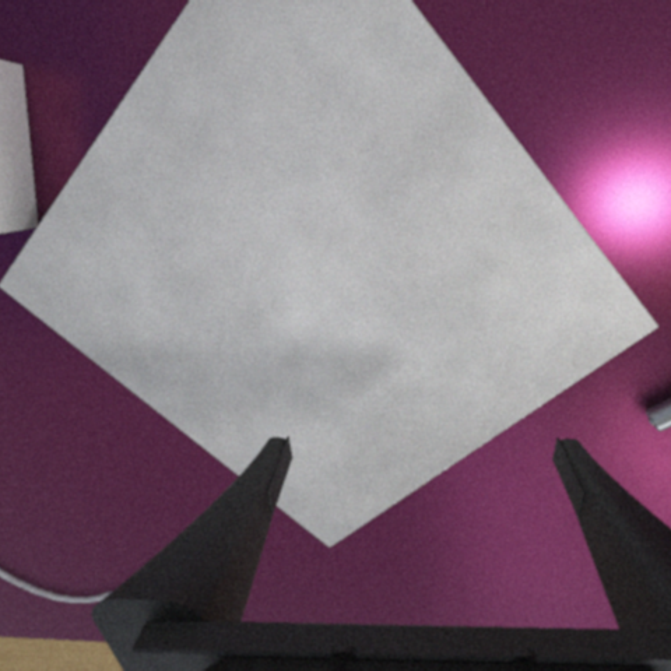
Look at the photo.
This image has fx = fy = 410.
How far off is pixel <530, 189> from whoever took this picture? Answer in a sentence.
The photo places pixel <530, 189> at a depth of 18.9 cm.
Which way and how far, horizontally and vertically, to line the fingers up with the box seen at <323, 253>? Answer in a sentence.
The planar move that aligns the end effector with the box seen at <323, 253> is 4.7 cm left and 4.3 cm up.
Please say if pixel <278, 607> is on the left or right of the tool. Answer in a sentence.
To bring the tool in line with pixel <278, 607>, nudge it left.
